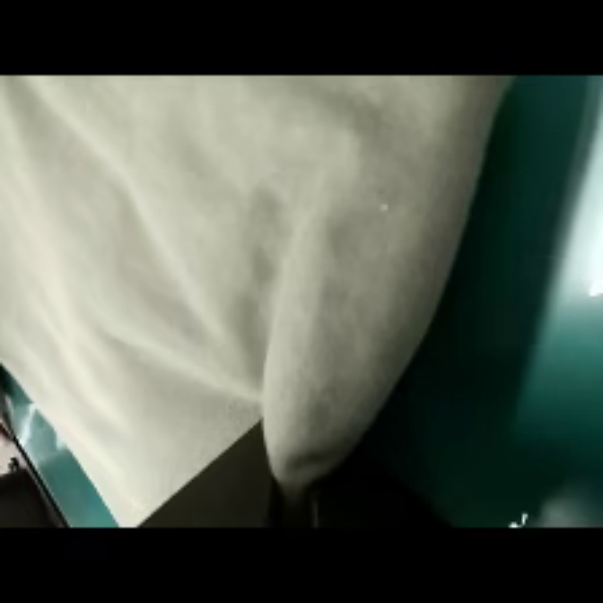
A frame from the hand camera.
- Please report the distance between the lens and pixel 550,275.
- 11.7 centimetres
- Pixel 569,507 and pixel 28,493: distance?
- 56.5 centimetres
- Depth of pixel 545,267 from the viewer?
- 11.7 centimetres
